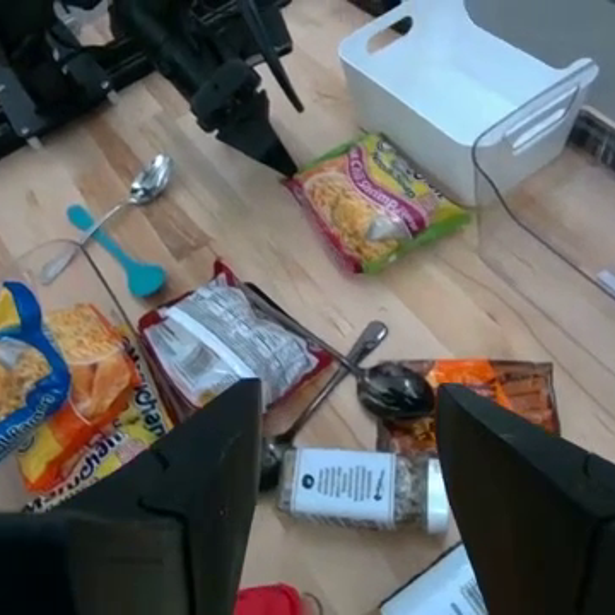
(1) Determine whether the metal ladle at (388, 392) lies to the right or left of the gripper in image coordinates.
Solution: right
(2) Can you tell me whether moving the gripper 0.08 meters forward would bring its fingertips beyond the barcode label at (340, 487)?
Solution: No.
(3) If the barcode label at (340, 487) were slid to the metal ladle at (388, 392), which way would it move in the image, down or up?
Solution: up
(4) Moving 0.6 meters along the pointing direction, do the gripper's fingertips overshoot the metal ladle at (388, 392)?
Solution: Yes.
